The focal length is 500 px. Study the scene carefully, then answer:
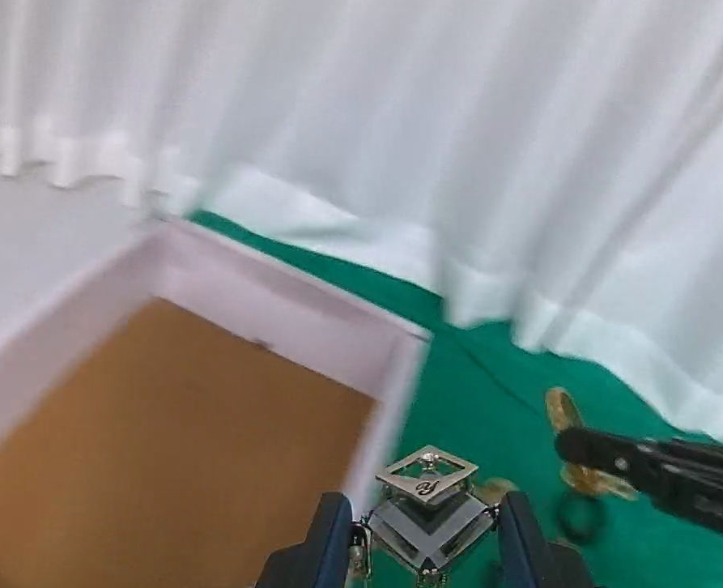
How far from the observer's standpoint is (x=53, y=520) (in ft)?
0.991

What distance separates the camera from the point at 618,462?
0.200m

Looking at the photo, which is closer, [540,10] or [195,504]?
[195,504]

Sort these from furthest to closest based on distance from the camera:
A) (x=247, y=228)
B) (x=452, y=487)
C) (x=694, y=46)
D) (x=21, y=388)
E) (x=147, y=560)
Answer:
(x=247, y=228) → (x=694, y=46) → (x=21, y=388) → (x=147, y=560) → (x=452, y=487)

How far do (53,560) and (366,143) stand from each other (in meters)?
0.591

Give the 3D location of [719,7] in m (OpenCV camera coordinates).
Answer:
(0.432, -0.401, 0.445)

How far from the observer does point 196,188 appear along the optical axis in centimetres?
65.6

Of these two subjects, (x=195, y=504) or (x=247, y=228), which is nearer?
(x=195, y=504)

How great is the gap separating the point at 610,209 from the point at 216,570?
0.620m

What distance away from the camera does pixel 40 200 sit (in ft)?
2.128

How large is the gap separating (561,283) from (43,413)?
2.131 ft

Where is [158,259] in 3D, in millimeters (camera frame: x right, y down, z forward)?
(-223, -44, 520)

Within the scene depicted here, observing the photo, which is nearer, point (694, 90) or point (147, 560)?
point (147, 560)

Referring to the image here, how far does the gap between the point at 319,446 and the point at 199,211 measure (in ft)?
1.351

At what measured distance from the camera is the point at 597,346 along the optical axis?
0.724 m

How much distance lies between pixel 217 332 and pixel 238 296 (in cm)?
5.0

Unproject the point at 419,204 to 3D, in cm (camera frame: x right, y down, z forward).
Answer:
(8.0, -12.7, 69.9)

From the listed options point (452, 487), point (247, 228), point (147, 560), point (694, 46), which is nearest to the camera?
point (452, 487)

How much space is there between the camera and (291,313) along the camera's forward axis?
20.19 inches

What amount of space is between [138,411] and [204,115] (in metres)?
0.383

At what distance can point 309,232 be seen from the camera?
714 millimetres

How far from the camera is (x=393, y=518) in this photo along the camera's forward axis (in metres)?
0.109

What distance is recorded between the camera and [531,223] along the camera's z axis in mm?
654
